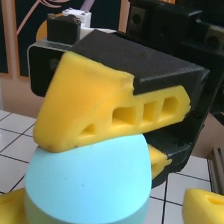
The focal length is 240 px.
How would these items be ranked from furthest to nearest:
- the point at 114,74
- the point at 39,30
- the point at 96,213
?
the point at 39,30 > the point at 114,74 > the point at 96,213

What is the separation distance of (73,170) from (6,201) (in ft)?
0.08

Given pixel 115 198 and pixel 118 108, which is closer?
pixel 115 198

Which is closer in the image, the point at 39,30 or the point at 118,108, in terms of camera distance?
the point at 118,108

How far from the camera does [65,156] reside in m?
0.08

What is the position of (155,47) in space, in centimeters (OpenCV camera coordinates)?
(2.3, -3.4, 12.9)

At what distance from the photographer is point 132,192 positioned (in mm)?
68

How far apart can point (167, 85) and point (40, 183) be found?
57mm

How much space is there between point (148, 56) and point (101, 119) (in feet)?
0.12

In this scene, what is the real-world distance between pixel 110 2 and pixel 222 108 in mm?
538

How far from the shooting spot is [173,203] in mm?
489

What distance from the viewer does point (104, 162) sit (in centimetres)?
7.7

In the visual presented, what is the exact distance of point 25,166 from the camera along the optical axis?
0.54m

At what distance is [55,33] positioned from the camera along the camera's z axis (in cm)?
17.1

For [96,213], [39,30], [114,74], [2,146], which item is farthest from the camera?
[39,30]

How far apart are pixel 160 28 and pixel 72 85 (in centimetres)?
6.9

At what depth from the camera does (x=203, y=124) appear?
0.446 feet

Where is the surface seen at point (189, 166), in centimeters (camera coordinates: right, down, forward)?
(19.4, 13.8, 60.6)

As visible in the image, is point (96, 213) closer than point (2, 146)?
Yes

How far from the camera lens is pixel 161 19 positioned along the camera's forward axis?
126 millimetres

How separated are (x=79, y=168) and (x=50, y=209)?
0.051 feet

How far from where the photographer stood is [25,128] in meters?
0.69

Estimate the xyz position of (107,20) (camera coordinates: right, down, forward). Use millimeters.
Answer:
(-11, -242, 634)
